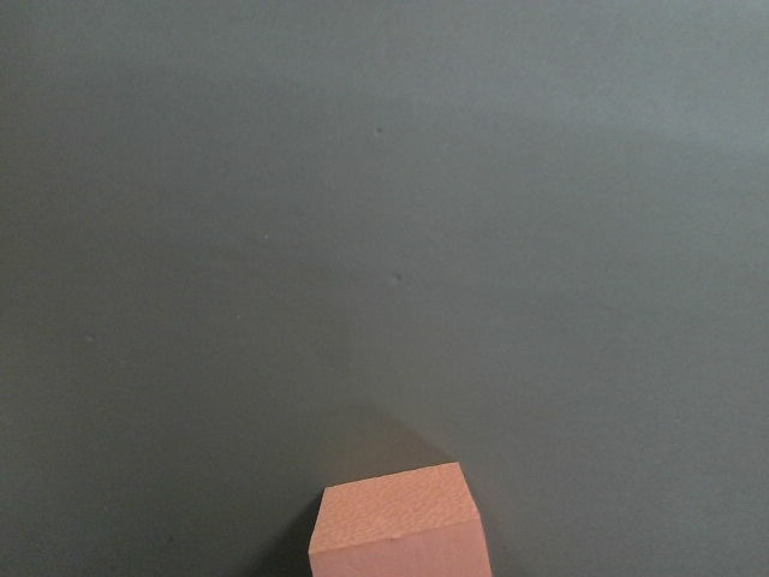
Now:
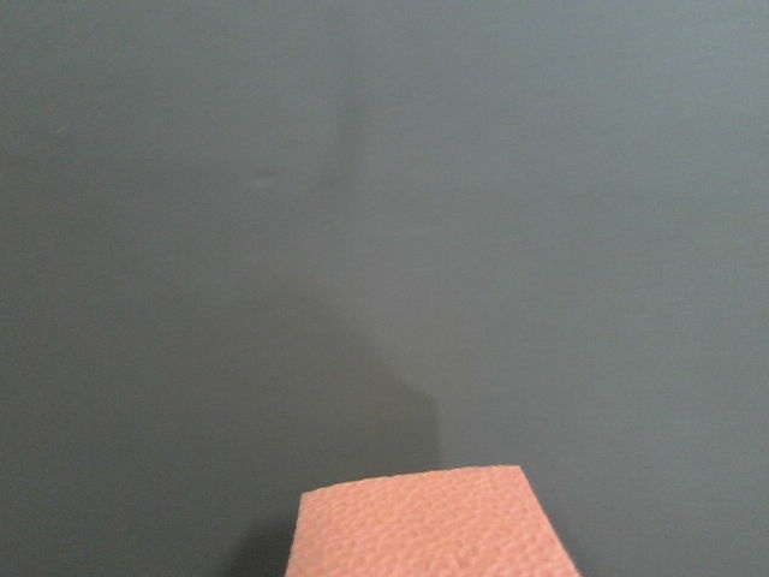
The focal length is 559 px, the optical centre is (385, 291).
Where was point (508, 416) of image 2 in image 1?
[631, 456]
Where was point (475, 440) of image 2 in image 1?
[601, 472]
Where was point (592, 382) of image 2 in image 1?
[704, 437]
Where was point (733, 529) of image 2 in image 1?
out of view
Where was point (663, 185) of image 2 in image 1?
out of view
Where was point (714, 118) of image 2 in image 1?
out of view
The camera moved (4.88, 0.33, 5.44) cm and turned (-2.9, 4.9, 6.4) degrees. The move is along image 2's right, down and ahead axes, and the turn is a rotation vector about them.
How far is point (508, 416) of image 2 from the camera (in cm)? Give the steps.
Match in image 1: (631, 456)
Lens distortion: small
Corrected for the turn = (631, 456) rotated by (2.9, -4.9, -6.4) degrees = (588, 396)
Shift in x = 588 - 508 = 80 px
Pixels from centre = 588 - 385 = 203 px
Depth = (focal length · move right - pixels from centre · move ahead) / shift = (559 · 4.88 - 203 · 5.44) / 80 = (2727.92 - 1104.32) / 80 = 1623.6 / 80 = 20.3 cm
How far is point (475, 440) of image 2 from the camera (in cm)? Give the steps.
Match in image 1: (601, 472)
Lens distortion: small
Corrected for the turn = (601, 472) rotated by (2.9, -4.9, -6.4) degrees = (562, 415)
Shift in x = 562 - 475 = 87 px
Pixels from centre = 562 - 385 = 177 px
Depth = (focal length · move right - pixels from centre · move ahead) / shift = (559 · 4.88 - 177 · 5.44) / 87 = (2727.92 - 962.88) / 87 = 1765.04 / 87 = 20.3 cm
